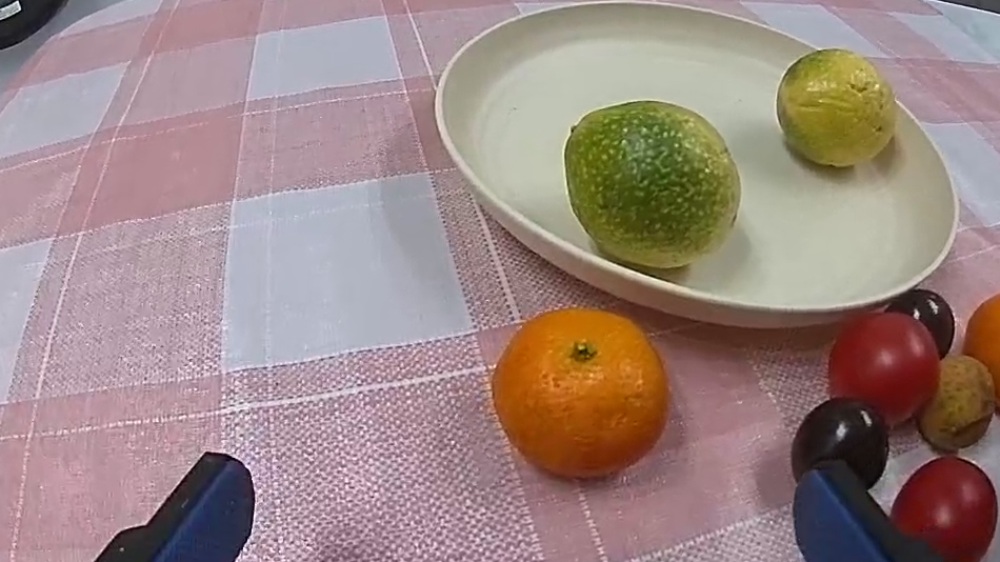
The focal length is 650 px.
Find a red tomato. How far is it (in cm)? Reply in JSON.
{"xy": [943, 512], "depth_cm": 11.5}
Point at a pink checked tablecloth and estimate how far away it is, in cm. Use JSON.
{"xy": [139, 266], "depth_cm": 18.9}
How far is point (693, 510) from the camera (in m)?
0.143
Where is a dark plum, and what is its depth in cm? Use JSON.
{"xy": [838, 438], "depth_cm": 13.6}
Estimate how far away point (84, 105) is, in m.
0.262
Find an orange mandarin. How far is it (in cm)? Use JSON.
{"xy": [578, 392], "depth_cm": 13.1}
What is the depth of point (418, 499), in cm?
14.2
